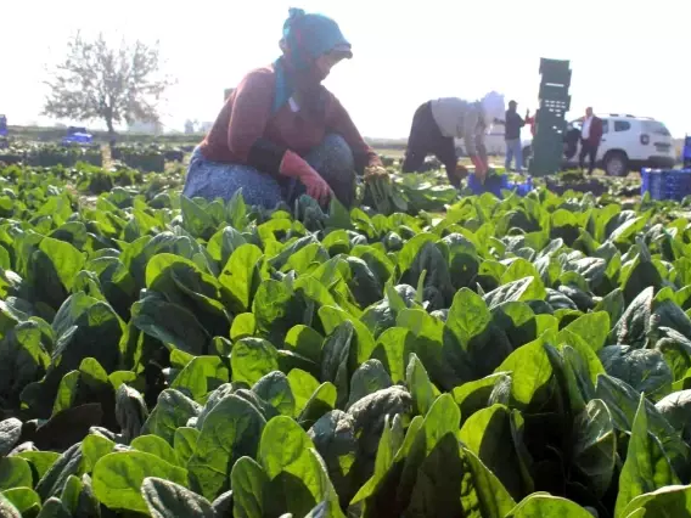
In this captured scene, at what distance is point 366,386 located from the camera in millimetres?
1286

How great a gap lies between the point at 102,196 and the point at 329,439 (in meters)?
3.74

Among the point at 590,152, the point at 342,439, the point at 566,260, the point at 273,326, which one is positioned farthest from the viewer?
the point at 590,152

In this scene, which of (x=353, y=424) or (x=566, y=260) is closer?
(x=353, y=424)

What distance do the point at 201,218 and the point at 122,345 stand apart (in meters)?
1.33

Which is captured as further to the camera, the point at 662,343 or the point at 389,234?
the point at 389,234

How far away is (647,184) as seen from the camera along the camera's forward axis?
13.8m

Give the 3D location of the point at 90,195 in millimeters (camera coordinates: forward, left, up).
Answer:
(10241, 3487, 874)

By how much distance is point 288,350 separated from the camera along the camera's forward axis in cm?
160

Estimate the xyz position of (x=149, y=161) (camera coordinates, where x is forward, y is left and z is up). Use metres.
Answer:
(22.84, 6.00, 2.99)

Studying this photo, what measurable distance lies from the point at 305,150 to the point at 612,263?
278 centimetres

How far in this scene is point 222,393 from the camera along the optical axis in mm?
1311

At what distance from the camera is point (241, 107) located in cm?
443

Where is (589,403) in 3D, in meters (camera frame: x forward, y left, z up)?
(1.17, -0.39, -0.23)

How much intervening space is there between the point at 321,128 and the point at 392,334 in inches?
141

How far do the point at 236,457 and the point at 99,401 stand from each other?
663 millimetres

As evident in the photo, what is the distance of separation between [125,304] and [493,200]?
120 inches

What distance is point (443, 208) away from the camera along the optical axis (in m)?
5.38

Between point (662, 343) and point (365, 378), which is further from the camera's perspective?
point (662, 343)

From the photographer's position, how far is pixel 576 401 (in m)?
1.22

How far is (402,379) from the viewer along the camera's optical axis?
1.45 meters

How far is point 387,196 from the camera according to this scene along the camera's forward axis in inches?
183

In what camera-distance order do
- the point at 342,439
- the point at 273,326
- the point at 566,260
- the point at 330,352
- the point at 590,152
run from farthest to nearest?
1. the point at 590,152
2. the point at 566,260
3. the point at 273,326
4. the point at 330,352
5. the point at 342,439
